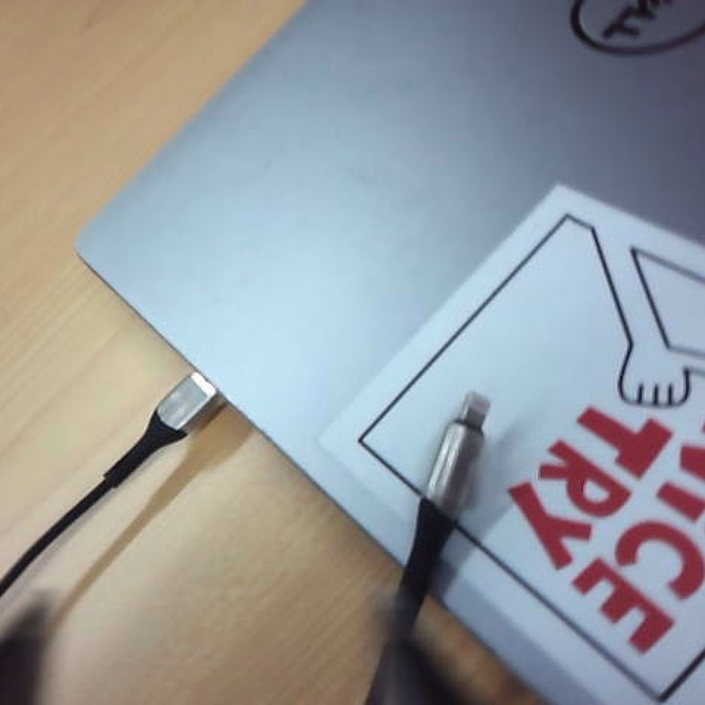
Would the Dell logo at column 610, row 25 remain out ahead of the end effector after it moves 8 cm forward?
Yes
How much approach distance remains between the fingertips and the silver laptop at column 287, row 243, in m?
About 0.127 m
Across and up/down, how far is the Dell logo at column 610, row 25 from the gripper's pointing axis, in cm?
Right 10.4 cm, up 6.9 cm
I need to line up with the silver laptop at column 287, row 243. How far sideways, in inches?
Right 0.5 in
